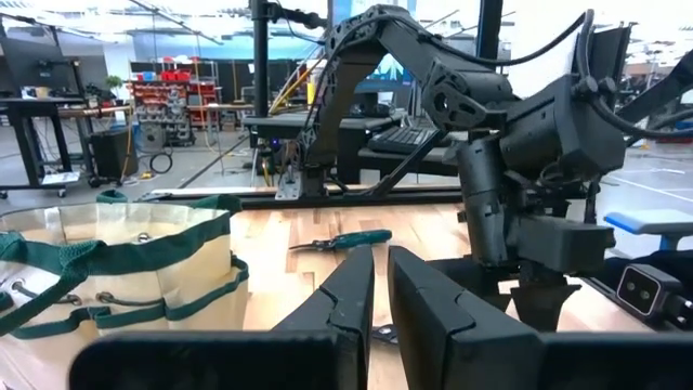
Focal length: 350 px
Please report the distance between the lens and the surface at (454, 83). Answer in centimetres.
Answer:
The depth is 30.6 cm.
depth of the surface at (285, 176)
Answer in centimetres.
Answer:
76.3 cm from the camera.
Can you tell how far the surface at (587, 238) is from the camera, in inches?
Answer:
Around 9.5 in.
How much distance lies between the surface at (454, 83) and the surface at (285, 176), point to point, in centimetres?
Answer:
approx 51.4 cm
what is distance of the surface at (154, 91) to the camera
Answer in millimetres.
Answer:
Approximately 3851 mm.
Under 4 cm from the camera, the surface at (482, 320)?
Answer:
no
